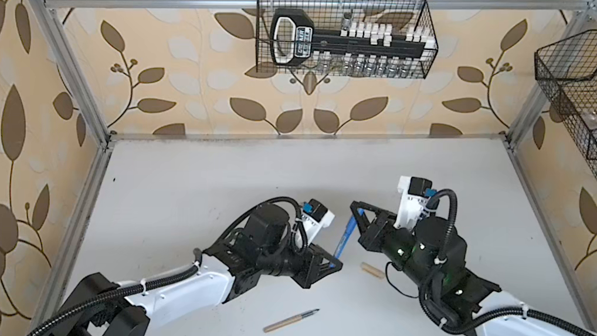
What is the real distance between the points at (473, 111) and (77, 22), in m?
1.032
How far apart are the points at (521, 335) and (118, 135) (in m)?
1.112
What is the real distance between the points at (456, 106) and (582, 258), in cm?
47.7
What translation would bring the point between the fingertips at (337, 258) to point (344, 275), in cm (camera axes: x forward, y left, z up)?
-1.0, -1.2, -3.0
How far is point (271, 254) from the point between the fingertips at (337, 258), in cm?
17.6
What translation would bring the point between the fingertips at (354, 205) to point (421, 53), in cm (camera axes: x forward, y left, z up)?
5.2, -14.1, 29.6
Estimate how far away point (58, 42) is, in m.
1.005
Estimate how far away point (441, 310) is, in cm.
61.8
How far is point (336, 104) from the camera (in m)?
1.180
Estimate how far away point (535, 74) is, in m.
0.898
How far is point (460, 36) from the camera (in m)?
1.018
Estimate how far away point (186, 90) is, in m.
1.135
